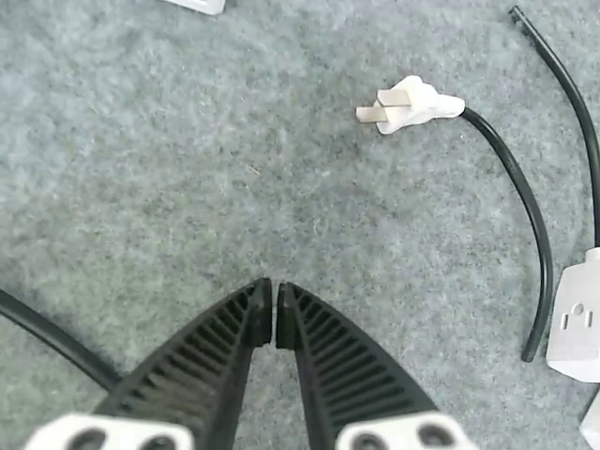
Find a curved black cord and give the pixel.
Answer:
(535, 216)

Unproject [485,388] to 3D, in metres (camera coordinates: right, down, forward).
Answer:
(0.073, 0.068, 0.177)

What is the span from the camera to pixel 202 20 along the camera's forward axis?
0.504ft

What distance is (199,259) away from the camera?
5.61 inches

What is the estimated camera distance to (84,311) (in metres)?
0.129

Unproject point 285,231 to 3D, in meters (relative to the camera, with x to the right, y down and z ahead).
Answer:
(-0.009, 0.002, 0.155)

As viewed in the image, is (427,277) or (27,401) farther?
(427,277)

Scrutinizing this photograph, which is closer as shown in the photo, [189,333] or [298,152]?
[189,333]

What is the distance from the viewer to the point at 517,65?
0.683 ft

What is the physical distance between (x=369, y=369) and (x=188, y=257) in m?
0.076

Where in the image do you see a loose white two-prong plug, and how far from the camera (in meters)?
(410, 105), 0.159 meters

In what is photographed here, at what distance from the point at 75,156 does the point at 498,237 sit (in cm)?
17.0

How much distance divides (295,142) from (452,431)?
113 millimetres

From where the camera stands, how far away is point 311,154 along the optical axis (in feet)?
0.532

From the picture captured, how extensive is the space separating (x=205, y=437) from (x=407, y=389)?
40mm

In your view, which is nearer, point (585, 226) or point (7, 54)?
point (7, 54)

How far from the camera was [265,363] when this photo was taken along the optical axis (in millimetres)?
146

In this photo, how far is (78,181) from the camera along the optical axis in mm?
133

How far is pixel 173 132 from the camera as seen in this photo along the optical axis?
14.5 cm
